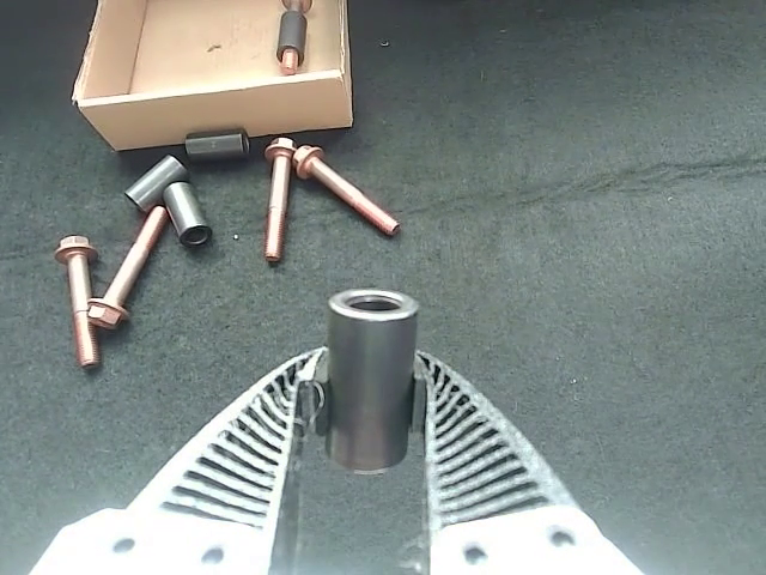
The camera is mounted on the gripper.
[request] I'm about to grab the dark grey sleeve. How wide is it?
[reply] approx. 2 cm
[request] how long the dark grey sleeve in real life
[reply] approx. 4 cm
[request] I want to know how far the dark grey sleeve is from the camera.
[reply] approx. 12 cm
